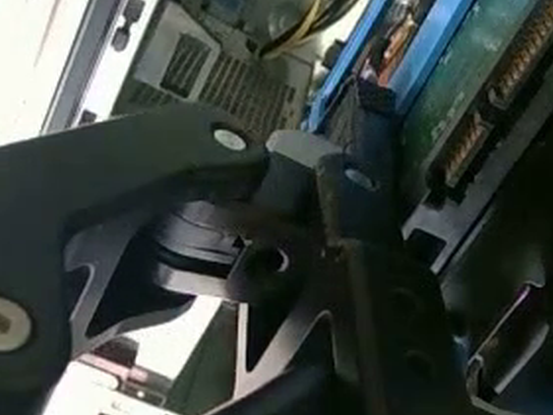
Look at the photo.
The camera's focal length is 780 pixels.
Of the spot at <386, 237> and the spot at <451, 26>, the camera is farther from the spot at <451, 26>.
In this photo, of the spot at <437, 388> and the spot at <469, 264>, the more distant one is the spot at <469, 264>.
Of the spot at <233, 231> and the spot at <187, 22>, the camera is farther from the spot at <187, 22>.
